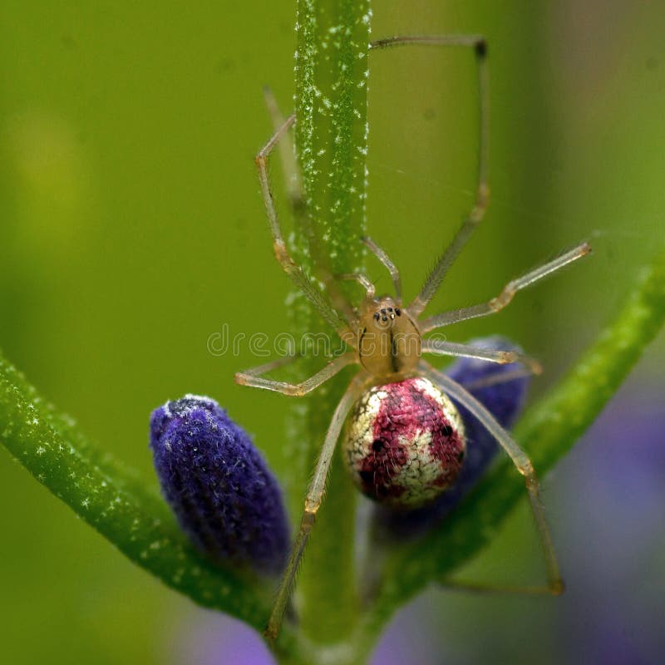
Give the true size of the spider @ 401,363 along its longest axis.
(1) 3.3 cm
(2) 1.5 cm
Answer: 2
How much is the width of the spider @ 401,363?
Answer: 0.8 cm
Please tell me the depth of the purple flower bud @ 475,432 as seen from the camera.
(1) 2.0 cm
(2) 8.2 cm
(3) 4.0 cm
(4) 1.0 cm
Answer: 3
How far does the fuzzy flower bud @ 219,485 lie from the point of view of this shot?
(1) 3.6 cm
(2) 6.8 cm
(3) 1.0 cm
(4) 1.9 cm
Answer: 1
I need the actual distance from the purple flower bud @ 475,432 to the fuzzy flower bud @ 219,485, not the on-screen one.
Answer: 0.7 cm
